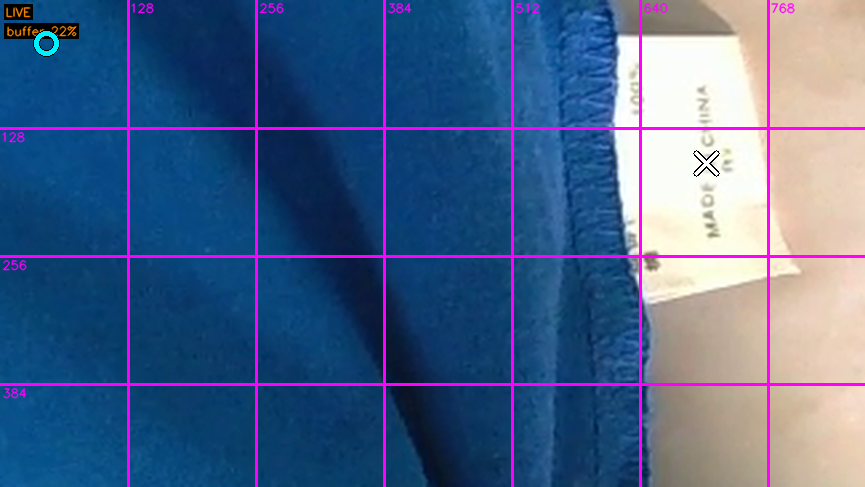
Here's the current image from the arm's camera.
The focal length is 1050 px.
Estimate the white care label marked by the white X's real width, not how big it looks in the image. 1.8 cm.
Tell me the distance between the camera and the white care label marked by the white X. 13.3 cm.
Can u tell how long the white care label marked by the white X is 3.3 cm.
